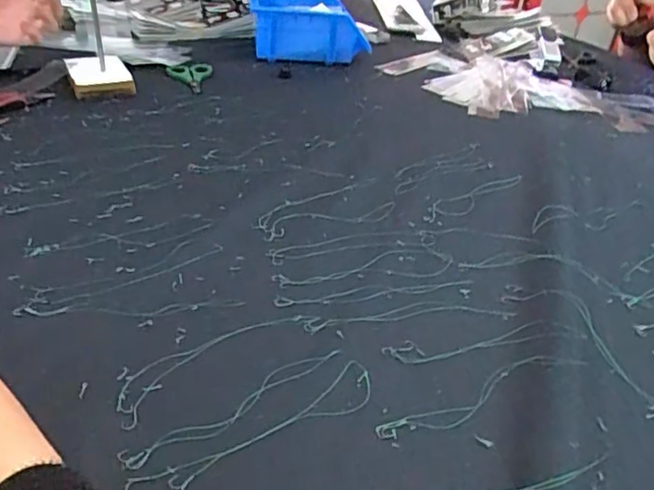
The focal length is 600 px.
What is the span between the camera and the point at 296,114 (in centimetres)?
73.3

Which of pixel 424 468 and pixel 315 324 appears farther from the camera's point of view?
pixel 315 324

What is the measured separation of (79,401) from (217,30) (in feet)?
2.434

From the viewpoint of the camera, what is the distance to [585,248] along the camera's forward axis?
522 mm

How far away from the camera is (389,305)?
1.455 ft

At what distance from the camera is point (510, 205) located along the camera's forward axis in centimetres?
58.4

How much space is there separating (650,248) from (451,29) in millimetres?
692

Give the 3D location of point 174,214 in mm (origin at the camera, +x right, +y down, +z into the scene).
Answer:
(-132, -26, 517)

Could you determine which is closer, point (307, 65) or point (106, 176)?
point (106, 176)

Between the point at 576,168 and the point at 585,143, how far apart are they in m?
0.096

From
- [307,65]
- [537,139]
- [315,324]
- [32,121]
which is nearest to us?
[315,324]

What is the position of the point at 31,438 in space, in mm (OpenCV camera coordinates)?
(-125, 81, 252)

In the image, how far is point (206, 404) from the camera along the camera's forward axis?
13.85 inches

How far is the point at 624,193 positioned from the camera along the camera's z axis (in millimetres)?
633

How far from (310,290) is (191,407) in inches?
5.33

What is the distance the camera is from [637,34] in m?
1.021

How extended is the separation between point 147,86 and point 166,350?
1.589 feet

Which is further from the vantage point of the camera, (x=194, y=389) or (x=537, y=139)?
(x=537, y=139)

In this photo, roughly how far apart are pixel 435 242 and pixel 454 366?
0.491 feet

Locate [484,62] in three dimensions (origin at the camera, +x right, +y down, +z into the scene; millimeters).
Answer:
(257, -299, 977)

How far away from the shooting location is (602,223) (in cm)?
57.6

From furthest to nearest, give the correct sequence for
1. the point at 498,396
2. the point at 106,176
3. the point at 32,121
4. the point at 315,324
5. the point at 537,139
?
the point at 537,139 → the point at 32,121 → the point at 106,176 → the point at 315,324 → the point at 498,396

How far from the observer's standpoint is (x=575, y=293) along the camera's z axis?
45.8cm
